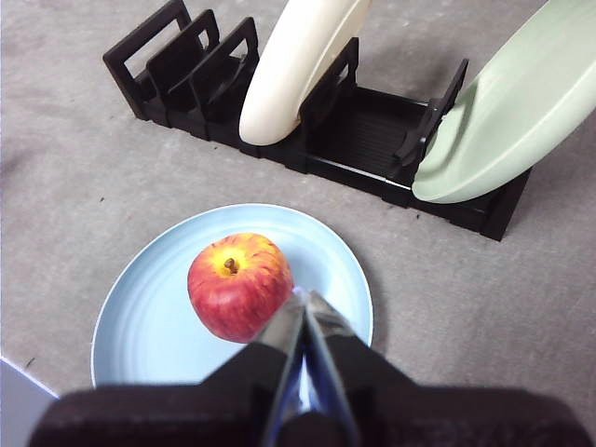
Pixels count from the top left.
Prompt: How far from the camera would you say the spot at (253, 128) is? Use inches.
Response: 12.3 in

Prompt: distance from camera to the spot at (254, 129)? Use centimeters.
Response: 31.4 cm

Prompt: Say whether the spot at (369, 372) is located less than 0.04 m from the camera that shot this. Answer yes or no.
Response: no

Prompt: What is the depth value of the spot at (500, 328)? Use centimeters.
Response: 29.5 cm

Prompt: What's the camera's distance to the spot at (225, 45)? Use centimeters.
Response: 39.6 cm

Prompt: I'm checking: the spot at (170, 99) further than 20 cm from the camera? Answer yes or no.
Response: yes

